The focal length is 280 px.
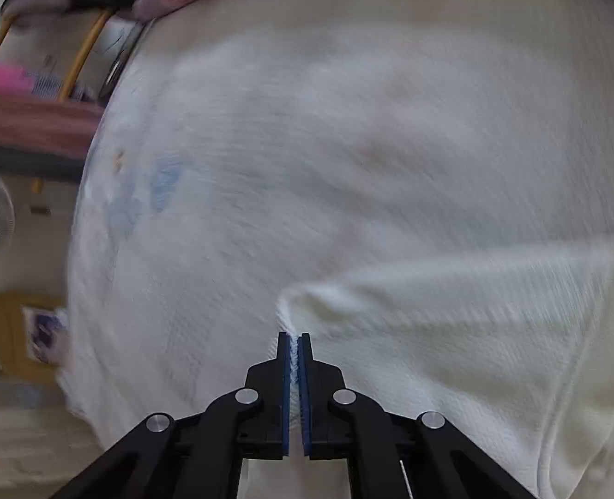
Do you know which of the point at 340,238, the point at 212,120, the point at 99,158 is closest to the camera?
the point at 340,238

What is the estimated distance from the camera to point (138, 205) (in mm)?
253

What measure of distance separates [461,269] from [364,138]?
0.074m

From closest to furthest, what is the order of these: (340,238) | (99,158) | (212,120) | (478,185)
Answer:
1. (478,185)
2. (340,238)
3. (212,120)
4. (99,158)

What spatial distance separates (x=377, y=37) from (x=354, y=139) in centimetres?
7.0

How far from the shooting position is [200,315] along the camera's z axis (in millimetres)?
183

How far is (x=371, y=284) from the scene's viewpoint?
11.7 centimetres

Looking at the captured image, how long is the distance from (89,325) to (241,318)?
363 millimetres

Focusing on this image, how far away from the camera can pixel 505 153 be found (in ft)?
0.300

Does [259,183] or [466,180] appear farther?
[259,183]

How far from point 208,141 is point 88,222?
1.109 feet

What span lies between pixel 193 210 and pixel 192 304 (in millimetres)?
69

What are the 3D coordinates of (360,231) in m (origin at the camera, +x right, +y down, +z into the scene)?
(0.024, -0.008, 0.126)

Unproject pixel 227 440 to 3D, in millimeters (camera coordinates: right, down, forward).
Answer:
(-19, 46, 56)

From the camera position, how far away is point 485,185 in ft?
0.310

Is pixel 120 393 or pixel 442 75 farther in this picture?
pixel 120 393

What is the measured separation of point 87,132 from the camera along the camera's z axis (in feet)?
2.757

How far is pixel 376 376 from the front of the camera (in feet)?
0.372

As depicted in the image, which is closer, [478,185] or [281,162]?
[478,185]

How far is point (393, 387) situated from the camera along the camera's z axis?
108mm

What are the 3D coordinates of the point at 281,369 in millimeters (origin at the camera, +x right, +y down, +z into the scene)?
(-9, 42, 94)

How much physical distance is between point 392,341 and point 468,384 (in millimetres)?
39

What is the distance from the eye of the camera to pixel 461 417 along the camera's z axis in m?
0.089
